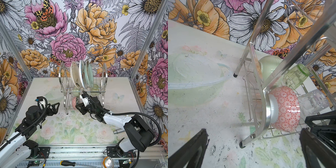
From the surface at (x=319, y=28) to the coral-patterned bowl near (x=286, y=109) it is 15.1 cm.
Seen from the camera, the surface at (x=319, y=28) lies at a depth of 10.7 cm.
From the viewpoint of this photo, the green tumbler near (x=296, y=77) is 38.3 cm away.
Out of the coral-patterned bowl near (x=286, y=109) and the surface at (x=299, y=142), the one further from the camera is the surface at (x=299, y=142).
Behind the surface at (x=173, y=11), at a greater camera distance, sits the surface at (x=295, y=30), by 18.0 cm.
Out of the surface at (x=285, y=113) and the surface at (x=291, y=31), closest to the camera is the surface at (x=285, y=113).
